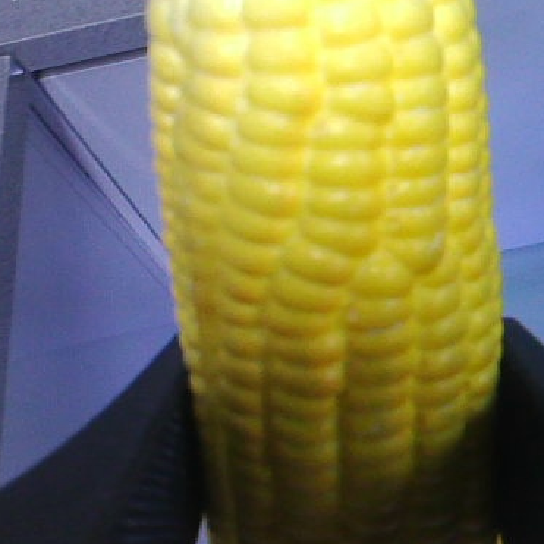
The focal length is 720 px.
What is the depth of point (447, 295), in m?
0.092
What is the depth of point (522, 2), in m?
0.710
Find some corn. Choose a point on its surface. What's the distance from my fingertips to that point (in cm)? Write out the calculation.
Where the fingertips would meet: pixel (349, 377), depth: about 12.0 cm
Corn: pixel (321, 131), depth: about 8.3 cm
Ahead = object depth - fingertip depth = 8.3 - 12.0 = -3.7 cm
Right of the fingertips: about -0.3 cm
Down from the fingertips: about -3.8 cm
Straight-line distance = sqrt(ahead^2 + right^2 + down^2) = sqrt((-3.7)^2 + (-0.3)^2 + (-3.8)^2) = 5.3 cm
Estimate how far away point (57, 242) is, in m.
0.689
